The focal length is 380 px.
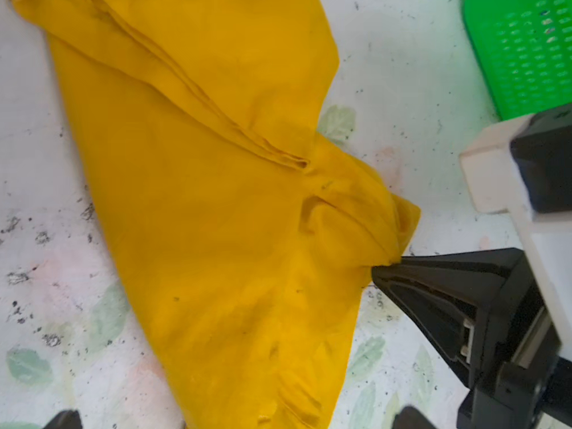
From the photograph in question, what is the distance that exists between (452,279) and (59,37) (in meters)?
0.23

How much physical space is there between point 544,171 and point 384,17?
0.732 ft

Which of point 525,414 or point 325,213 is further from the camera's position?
point 325,213

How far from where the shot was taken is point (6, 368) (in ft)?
0.52

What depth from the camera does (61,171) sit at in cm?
17.7

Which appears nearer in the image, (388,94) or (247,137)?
(247,137)

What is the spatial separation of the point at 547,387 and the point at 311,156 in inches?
5.90

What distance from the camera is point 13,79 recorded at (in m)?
0.17

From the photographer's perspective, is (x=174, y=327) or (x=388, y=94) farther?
(x=388, y=94)

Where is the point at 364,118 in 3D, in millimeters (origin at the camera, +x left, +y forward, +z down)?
(-58, 307, -70)

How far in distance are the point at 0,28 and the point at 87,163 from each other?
2.72 inches

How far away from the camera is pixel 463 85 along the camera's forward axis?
39.1cm

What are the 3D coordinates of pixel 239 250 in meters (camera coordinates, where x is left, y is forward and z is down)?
(0.025, 0.194, 0.017)

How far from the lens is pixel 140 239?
0.18 m

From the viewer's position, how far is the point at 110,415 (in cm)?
18.7

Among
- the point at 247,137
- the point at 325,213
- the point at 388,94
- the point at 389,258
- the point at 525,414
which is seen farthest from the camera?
the point at 388,94

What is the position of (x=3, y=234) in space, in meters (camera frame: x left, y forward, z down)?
(0.129, 0.161, 0.008)

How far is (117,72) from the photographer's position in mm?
186

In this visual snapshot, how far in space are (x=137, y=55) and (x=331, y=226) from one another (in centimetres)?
14.1

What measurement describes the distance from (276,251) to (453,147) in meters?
0.25

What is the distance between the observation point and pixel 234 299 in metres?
0.19

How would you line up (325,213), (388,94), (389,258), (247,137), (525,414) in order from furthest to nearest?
(388,94) > (389,258) > (325,213) > (247,137) > (525,414)

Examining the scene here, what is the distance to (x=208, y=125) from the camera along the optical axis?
0.20 meters
